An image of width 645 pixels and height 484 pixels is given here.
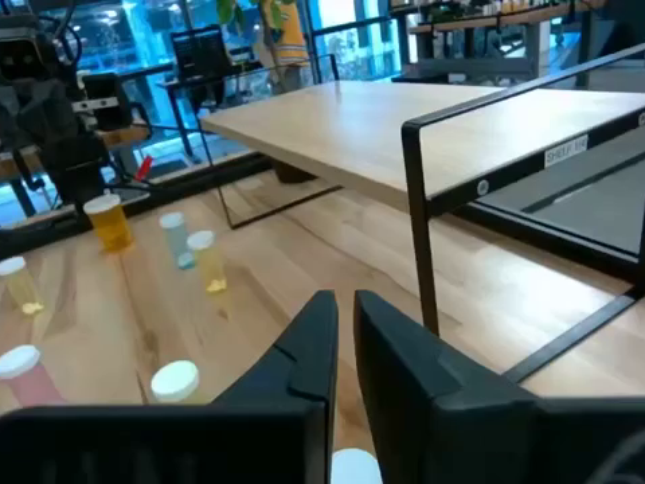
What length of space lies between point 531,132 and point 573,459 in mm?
244

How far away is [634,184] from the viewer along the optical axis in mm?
2338

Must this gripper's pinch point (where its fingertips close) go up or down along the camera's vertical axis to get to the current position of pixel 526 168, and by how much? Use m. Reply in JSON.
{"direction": "up", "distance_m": 0.056}

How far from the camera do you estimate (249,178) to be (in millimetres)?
736

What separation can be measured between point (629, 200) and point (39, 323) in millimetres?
2557

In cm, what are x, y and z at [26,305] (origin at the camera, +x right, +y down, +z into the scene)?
(-32.0, 6.9, 45.9)

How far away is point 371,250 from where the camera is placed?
452 millimetres

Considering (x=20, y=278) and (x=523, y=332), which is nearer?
(x=523, y=332)

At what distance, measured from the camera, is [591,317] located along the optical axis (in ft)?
1.04

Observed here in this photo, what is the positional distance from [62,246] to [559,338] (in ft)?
1.99

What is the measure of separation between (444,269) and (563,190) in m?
2.39

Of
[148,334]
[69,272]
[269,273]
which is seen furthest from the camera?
[69,272]

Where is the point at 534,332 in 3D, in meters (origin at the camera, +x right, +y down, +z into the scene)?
(0.150, 0.064, 0.313)

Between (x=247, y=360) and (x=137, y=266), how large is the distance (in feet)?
0.79

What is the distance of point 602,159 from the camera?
271.7 cm

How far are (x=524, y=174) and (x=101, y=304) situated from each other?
0.41 m

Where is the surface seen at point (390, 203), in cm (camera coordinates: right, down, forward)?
(3.4, -1.9, 21.9)

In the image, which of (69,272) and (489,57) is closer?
(69,272)

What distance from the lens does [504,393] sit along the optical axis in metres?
0.06

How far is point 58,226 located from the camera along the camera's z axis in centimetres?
63.4

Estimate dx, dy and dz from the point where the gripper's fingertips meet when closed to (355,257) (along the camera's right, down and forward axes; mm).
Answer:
(25, -3, 334)

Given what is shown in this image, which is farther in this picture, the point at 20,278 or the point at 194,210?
the point at 194,210

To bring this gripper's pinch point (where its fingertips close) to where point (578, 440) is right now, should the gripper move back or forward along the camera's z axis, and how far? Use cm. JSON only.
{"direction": "back", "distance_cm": 7.3}

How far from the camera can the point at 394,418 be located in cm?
7.3

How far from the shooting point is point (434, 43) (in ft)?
12.15

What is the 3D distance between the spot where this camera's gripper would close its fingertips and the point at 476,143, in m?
0.17

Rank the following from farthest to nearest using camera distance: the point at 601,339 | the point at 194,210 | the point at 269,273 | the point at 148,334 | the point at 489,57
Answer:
the point at 489,57, the point at 194,210, the point at 269,273, the point at 148,334, the point at 601,339
